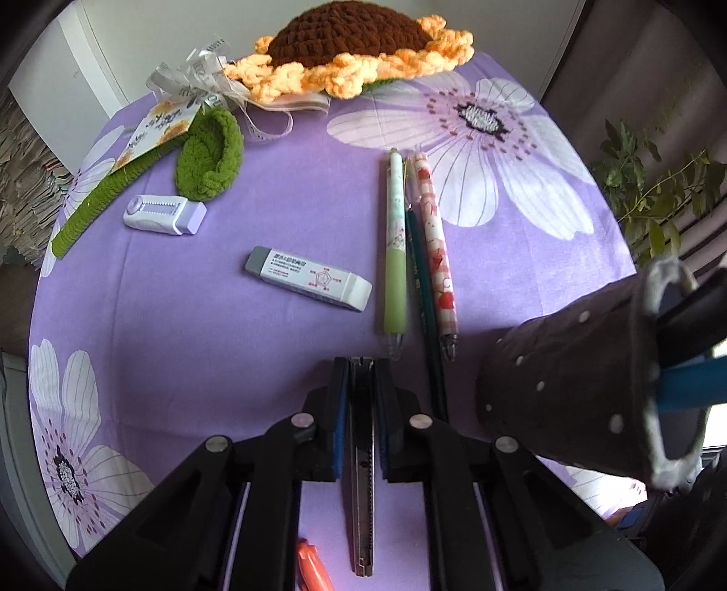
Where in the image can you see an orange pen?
[311, 564]

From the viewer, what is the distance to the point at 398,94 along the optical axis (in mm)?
199

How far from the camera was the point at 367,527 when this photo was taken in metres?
0.10

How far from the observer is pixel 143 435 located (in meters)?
0.11

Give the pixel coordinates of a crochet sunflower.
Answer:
(350, 50)

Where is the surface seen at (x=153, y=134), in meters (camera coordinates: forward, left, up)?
(0.144, 0.167, 0.129)

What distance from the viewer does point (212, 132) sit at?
0.499 ft

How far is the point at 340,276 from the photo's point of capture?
133mm

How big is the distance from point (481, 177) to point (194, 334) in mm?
206

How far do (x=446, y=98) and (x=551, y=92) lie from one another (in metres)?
0.69

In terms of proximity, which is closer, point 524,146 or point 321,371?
point 321,371

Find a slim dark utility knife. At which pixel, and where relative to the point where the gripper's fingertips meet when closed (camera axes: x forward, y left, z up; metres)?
(362, 459), offset (-0.019, 0.001, -0.039)

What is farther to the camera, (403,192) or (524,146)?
(524,146)

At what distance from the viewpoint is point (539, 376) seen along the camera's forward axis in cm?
7.8

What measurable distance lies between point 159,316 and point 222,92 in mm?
146

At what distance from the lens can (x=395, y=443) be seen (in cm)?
7.1

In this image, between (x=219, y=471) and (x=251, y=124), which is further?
(x=251, y=124)

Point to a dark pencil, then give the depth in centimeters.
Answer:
[423,282], 13.9 centimeters

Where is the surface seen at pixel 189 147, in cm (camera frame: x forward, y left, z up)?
(16.2, 13.7, 11.6)

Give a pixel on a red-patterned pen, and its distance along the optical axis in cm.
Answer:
[436, 246], 14.1 cm

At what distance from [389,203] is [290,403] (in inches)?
4.67

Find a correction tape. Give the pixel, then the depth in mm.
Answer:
(164, 214), 140 mm

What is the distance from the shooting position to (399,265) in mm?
139
